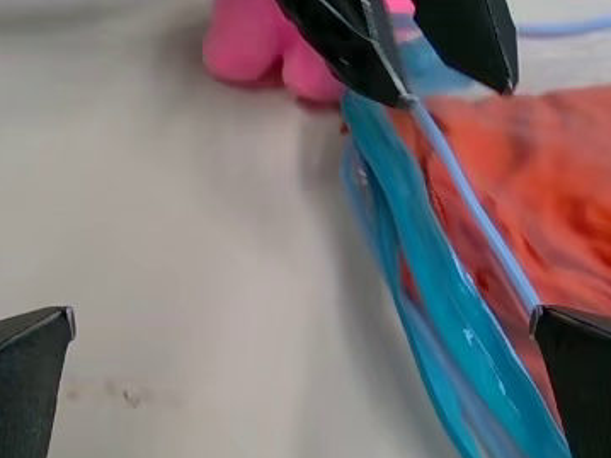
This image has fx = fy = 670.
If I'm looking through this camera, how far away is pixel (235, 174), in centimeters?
Pixel (235, 174) is at a depth of 26.7 centimeters.
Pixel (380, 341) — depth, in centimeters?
From the viewpoint of this photo, pixel (380, 341) is 21.0 centimeters away.
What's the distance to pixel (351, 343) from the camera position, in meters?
From where the picture was taken, pixel (351, 343) is about 0.209 meters away.
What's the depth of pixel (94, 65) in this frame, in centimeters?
Pixel (94, 65) appears at a camera distance of 31.7 centimeters.
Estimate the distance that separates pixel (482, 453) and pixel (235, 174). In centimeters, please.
From pixel (482, 453) to pixel (235, 174) it is 14.0 centimeters.
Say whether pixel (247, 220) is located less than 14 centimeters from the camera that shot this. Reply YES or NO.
NO.
